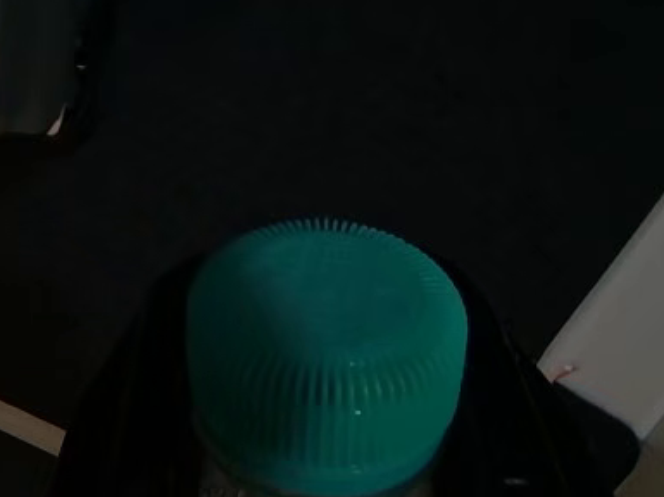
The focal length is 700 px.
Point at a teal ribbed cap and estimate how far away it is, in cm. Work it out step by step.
Position in the image: (326, 328)
Edges: (188, 360), (463, 360)
Size in pixels = 463 − 188 = 275 px
True size ≈ 2.7 cm
Distance from the camera = focal length × true size ÷ size in pixels = 700 × 2.7 ÷ 275 = 6.9 cm
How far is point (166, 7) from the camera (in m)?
0.582
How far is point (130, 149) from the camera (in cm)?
60.7
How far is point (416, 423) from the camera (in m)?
0.064
